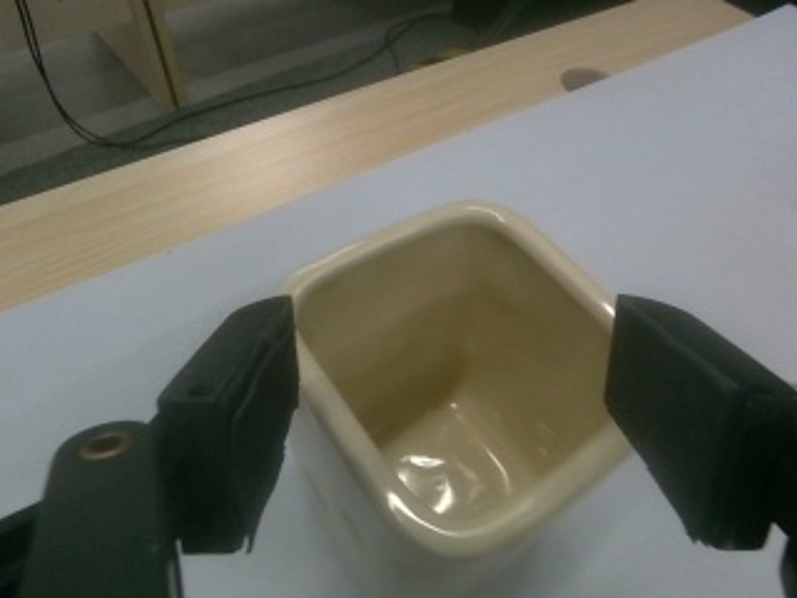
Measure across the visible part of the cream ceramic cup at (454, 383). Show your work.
Physical span ≈ 8.9 cm
Endpoints: (383, 233), (529, 538)
Apparent span = √((529 - 383)² + (538 - 233)²) = 338 px
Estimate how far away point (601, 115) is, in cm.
37.9
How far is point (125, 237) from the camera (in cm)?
30.9
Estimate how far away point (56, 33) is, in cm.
115.5
